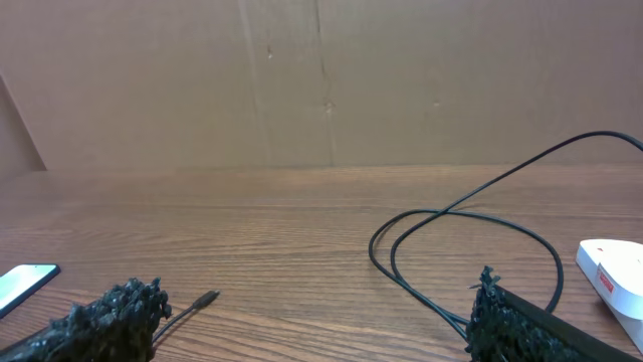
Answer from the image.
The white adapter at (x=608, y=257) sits 0.349 m from the gripper's fingertips.
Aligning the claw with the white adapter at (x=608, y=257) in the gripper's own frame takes 0.274 m right and 0.124 m down.
